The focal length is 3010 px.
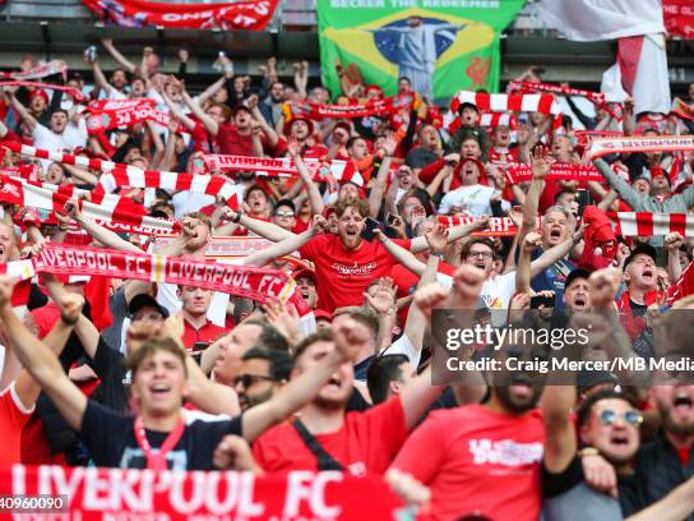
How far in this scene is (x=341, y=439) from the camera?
1180cm

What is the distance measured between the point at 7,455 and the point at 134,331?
1.00 m

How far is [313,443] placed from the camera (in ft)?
38.4

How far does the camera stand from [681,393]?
474 inches

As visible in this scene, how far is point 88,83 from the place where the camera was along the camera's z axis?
41.1 meters

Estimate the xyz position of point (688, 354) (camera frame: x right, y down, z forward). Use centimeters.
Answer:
(152, 42, 1339)

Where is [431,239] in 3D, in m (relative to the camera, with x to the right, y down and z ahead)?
(0.49, -0.12, 17.31)

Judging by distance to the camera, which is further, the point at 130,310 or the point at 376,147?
the point at 376,147

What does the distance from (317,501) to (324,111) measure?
2179 centimetres

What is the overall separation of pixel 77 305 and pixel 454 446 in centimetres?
256

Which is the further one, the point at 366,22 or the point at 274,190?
the point at 366,22

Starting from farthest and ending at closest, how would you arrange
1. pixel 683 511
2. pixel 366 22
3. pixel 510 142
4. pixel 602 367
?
pixel 366 22 > pixel 510 142 > pixel 602 367 > pixel 683 511

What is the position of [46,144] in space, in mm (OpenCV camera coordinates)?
(-3191, -1226, 31953)

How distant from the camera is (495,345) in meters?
13.2

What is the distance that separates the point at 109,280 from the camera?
19007 mm

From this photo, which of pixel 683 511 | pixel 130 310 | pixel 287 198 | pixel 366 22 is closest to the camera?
pixel 683 511

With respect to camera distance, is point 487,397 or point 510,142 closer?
point 487,397

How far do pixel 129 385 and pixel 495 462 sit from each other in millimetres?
4406

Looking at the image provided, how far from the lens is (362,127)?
34.2 m

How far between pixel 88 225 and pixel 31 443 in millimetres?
4933

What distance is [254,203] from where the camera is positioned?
2499 cm

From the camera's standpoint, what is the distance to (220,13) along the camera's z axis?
4041 cm

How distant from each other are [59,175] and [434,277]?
32.4ft
